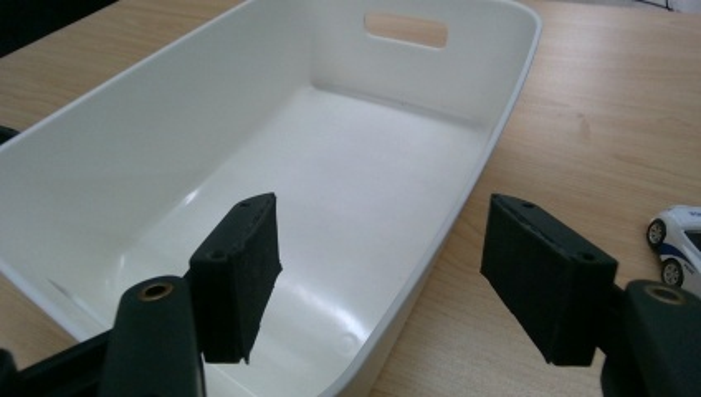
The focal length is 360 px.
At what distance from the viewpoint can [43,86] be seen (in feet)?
1.297

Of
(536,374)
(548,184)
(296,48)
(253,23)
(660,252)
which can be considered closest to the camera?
(536,374)

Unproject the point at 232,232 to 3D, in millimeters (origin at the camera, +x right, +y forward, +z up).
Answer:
(-26, 79, -7)

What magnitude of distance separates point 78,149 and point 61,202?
32 millimetres

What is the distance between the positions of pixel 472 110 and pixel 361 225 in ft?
0.463

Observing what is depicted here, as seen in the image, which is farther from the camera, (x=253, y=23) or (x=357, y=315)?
(x=253, y=23)

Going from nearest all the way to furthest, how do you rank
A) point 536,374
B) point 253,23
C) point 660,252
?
point 536,374 → point 660,252 → point 253,23

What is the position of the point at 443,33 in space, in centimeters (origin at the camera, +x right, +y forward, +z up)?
(10.7, 40.1, 18.6)

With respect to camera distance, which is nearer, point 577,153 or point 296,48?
point 577,153

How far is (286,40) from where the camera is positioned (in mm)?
314

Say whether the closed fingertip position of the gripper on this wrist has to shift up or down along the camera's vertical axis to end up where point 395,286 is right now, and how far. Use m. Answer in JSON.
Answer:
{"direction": "down", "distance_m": 0.043}

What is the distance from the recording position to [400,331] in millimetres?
191

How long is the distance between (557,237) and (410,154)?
207 mm

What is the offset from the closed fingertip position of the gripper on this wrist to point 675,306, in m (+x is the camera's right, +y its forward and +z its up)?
(0.049, -0.049, -0.011)

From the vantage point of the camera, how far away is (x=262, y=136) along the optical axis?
30.7 cm

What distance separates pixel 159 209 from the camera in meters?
0.255

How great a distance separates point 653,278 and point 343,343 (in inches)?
6.97

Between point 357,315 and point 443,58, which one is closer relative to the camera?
point 357,315

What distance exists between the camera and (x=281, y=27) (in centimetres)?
30.5

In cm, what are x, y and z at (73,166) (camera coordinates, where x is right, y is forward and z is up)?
(-15.9, 20.5, 1.9)

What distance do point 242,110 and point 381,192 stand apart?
0.445ft

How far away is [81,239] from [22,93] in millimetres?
296

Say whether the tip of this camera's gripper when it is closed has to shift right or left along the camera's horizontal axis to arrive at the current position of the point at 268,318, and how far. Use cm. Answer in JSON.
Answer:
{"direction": "left", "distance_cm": 5.4}

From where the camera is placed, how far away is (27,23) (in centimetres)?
102.3

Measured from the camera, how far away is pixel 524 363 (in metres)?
0.177

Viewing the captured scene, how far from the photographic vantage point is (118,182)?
228mm

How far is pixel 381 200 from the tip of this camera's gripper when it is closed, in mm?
140
